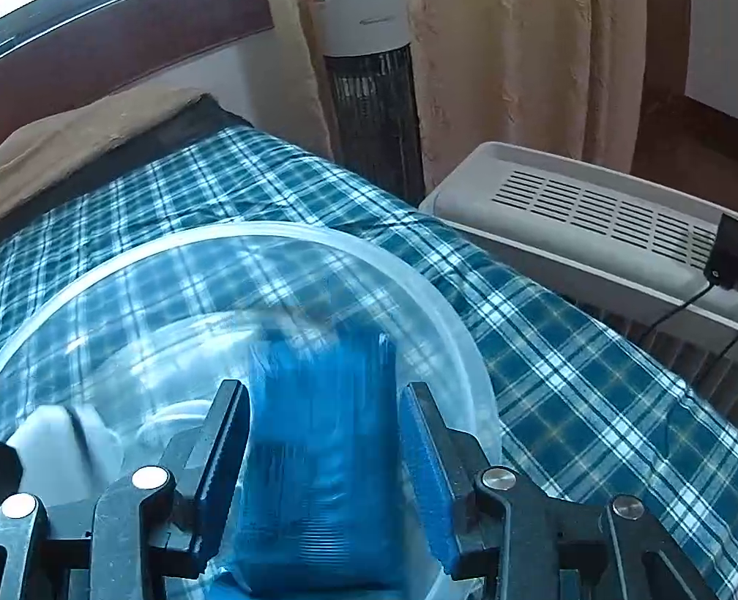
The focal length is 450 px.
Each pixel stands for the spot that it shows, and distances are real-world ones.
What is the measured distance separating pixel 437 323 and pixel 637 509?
0.10 meters

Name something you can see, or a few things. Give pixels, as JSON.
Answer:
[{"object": "clear bowl", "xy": [456, 324]}]

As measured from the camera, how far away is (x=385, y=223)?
0.812ft

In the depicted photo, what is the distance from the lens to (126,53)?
1.462ft

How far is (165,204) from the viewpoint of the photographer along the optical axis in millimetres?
314

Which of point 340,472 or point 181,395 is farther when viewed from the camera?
point 181,395

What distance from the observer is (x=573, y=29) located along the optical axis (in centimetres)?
72.8

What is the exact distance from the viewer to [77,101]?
43.8 centimetres

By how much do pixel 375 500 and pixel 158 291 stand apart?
178 mm

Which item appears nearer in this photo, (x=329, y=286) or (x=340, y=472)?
(x=340, y=472)

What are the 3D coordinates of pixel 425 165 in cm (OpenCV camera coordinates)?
(8.6, -19.5, 64.1)

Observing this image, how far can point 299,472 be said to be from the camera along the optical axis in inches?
5.25

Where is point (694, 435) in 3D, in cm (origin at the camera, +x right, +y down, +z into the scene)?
(12.6, 5.3, 13.5)

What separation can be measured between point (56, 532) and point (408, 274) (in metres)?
0.15

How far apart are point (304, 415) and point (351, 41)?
46.2 cm

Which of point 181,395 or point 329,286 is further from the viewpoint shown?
point 329,286

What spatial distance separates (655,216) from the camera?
0.43 metres

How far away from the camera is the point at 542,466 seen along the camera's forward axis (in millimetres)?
144
